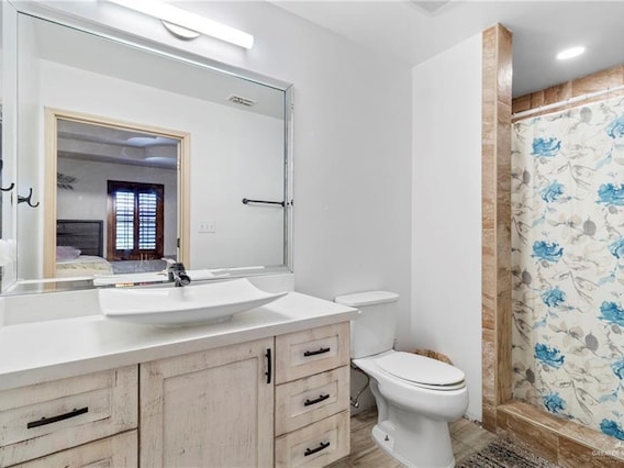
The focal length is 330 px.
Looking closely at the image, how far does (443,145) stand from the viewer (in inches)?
86.9

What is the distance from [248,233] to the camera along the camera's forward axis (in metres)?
1.72

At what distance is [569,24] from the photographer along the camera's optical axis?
196cm

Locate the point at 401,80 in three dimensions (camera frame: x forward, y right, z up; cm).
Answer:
(234, 63, 108)

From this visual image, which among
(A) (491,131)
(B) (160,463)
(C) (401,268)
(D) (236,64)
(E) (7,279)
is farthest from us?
(C) (401,268)

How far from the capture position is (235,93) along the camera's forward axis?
66.3 inches

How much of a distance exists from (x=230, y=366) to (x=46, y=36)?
1411 mm

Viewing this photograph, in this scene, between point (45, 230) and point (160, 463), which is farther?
point (45, 230)

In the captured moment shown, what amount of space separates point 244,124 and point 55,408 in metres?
1.40

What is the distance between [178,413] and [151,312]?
314 millimetres

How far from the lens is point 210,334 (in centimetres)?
103

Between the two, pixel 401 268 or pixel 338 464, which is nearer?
pixel 338 464

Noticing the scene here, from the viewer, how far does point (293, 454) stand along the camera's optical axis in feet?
3.96

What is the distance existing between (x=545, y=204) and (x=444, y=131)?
0.76m

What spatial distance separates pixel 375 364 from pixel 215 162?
1.37 m

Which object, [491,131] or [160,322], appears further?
[491,131]

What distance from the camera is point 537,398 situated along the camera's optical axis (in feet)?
6.96

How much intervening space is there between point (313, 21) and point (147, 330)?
1.83 metres

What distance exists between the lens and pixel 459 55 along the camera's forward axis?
6.97 feet

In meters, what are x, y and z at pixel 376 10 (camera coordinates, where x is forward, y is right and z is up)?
(1.81, 0.35, 1.23)

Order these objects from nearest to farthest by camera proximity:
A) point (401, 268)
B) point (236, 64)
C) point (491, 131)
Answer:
point (236, 64) → point (491, 131) → point (401, 268)

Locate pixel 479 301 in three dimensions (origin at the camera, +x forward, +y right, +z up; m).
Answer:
(2.00, 1.00, -0.41)

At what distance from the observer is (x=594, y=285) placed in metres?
1.88
